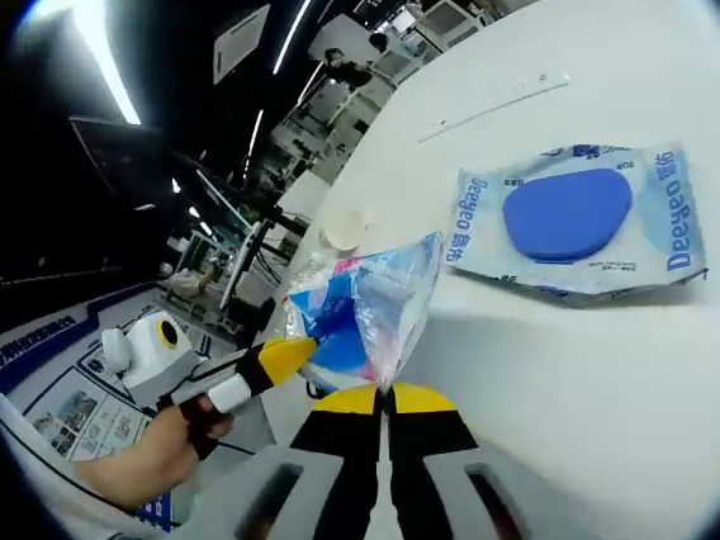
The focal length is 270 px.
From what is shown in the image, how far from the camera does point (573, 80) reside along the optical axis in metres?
0.173

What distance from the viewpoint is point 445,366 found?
0.188m

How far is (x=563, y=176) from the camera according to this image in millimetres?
149

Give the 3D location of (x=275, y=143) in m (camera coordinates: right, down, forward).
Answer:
(-1.754, -2.548, 4.845)

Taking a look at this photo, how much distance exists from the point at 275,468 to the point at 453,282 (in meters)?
0.206

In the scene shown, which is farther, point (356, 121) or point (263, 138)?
point (263, 138)

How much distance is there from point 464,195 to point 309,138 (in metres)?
5.445

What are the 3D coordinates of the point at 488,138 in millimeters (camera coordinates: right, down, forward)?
(155, -161, 272)

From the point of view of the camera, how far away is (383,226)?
393mm

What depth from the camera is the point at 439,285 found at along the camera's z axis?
23.8 centimetres

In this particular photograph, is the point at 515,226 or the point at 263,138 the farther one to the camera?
the point at 263,138

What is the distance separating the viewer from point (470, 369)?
168mm

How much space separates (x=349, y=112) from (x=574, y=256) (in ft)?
15.859

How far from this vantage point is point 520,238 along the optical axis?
6.60 inches

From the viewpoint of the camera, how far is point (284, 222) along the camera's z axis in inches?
35.42

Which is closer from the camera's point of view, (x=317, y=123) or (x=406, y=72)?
(x=406, y=72)

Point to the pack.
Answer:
[363, 309]

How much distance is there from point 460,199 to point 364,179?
1.315ft
